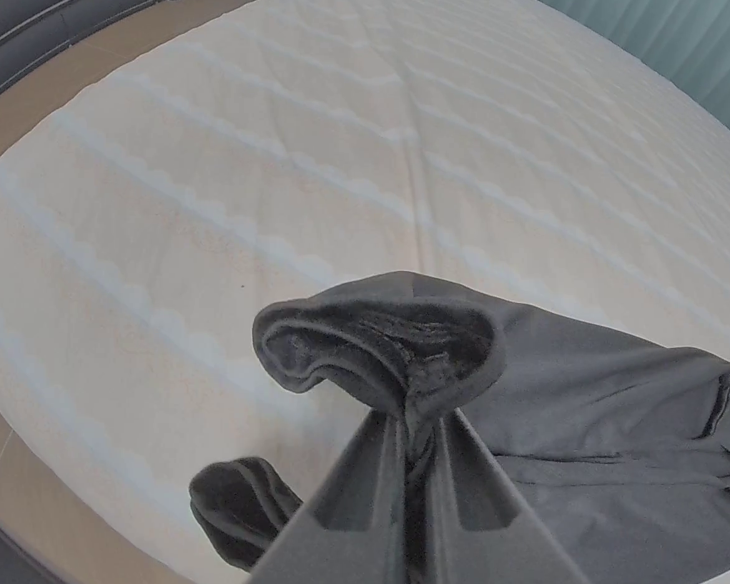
I need to know: is the spot at (317,0) over 70 centimetres from the camera? Answer yes or no. No.
How much distance separates the camera from the spot at (212,138) in cm? Spell it out. Twenty-four centimetres.
Camera-to-spot at (198,54) range in cm? Spell it out. Twenty-eight centimetres.
How much distance lies between the spot at (335,152) and the spot at (220,319), point to point in cm? Spell it out. Sixteen centimetres.
Camera-to-spot at (220,319) range in cm? Spell it out. Nineteen centimetres.
Is the spot at (335,152) nearer to the camera than the spot at (178,236), or the other way round? The spot at (178,236).
how far is the spot at (317,0) from the spot at (212,138) in real life
Use cm. Spell it out. Thirty-seven centimetres.
Give an estimate of the distance between the spot at (645,235) and the spot at (198,54). Use cm. Spell it out. Fifty-four centimetres.
